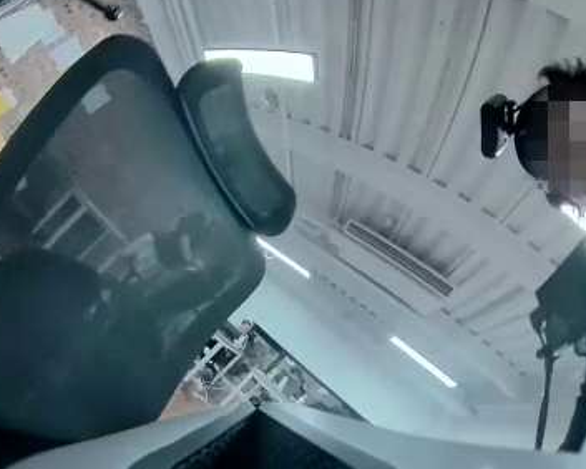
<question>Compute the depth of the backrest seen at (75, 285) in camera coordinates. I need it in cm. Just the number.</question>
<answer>21.8</answer>
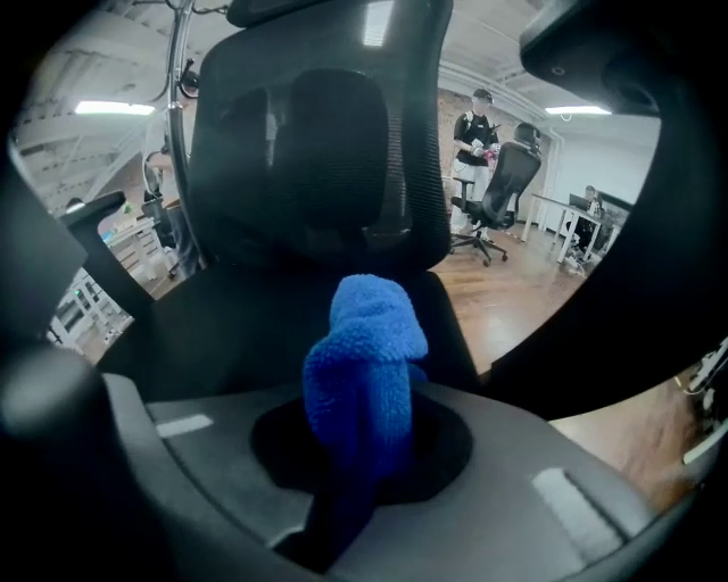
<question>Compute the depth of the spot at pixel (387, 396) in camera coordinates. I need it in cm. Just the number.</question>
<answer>6.3</answer>
